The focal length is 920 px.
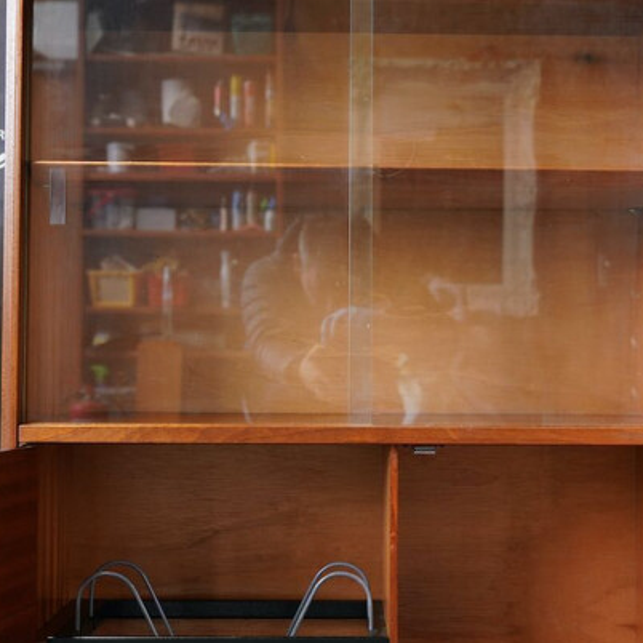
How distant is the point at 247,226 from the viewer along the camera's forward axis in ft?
4.22

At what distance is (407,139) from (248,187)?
0.75ft

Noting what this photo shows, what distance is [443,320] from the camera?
4.19 feet

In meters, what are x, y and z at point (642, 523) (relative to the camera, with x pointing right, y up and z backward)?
(0.47, -0.30, -1.33)

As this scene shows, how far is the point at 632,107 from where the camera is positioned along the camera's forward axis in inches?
48.2

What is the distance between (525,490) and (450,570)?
0.17 m

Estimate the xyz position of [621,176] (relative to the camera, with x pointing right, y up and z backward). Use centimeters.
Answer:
(41, 20, -123)

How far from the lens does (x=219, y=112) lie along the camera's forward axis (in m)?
1.28

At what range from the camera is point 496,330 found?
4.19 ft

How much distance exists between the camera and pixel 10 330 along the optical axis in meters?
1.21

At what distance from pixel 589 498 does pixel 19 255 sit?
2.91ft

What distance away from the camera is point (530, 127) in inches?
49.0

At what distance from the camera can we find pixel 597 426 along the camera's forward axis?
1176 millimetres

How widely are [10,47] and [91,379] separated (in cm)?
45

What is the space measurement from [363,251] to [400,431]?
257 millimetres

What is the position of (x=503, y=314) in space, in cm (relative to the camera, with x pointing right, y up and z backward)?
(25, 1, -128)

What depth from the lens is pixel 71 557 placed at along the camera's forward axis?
138cm

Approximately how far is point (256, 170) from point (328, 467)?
0.47 m
